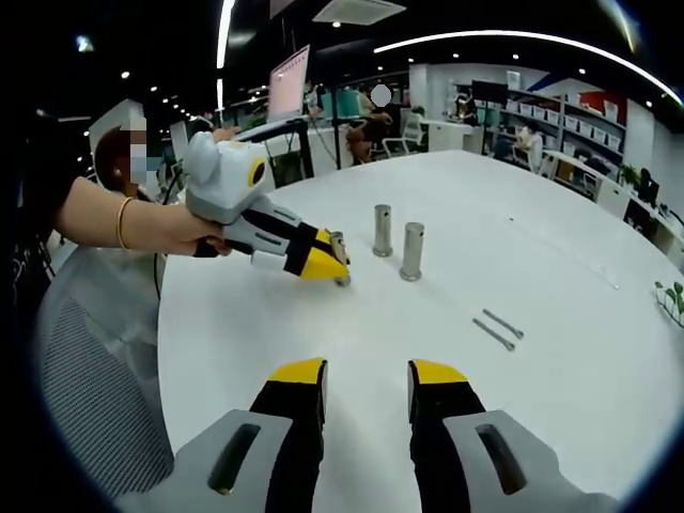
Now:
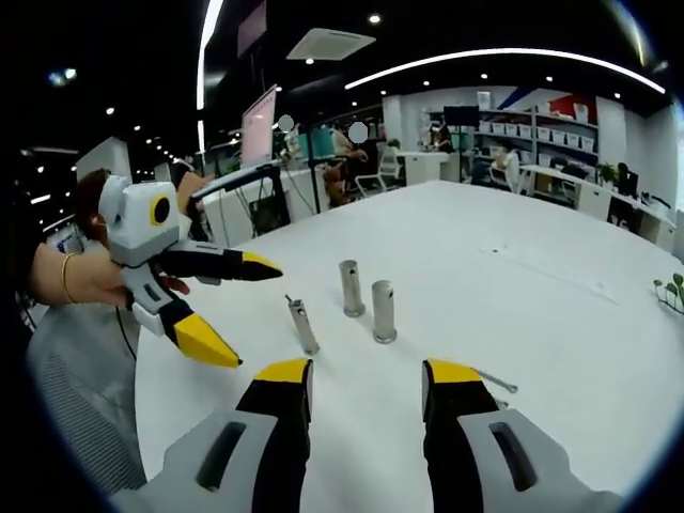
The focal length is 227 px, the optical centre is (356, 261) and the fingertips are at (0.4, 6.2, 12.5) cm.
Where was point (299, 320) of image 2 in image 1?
[338, 249]
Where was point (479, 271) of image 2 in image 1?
[497, 236]
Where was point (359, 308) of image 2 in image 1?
[387, 250]
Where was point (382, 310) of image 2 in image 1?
[411, 250]
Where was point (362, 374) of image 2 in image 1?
[389, 306]
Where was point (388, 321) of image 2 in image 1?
[415, 261]
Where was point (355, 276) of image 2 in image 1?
[388, 218]
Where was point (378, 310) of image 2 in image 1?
[408, 250]
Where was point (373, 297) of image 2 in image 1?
[405, 236]
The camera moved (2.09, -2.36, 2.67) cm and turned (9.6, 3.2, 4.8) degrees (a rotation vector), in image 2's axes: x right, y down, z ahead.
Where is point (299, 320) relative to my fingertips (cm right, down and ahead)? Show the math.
In image 1: (338, 249)
Lens distortion: too large to triangulate
Estimated depth ≈ 19.3 cm
Right of the camera ≈ -5.0 cm
Down from the camera ≈ 5.2 cm
Offset = (right, down, depth) − fingertips = (-5.0, 5.2, 19.3) − (0.4, 6.2, 12.5) = (-5.4, -1.0, 6.8) cm
Would the fingertips close on that exact spot? no
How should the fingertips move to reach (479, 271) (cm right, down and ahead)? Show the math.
In image 1: (497, 236)
Lens distortion: too large to triangulate
Estimated depth ≈ 30.7 cm
Right of the camera ≈ 18.6 cm
Down from the camera ≈ 1.6 cm
Offset = (right, down, depth) − fingertips = (18.6, 1.6, 30.7) − (0.4, 6.2, 12.5) = (18.2, -4.6, 18.2) cm
Would the fingertips close on that exact spot? no
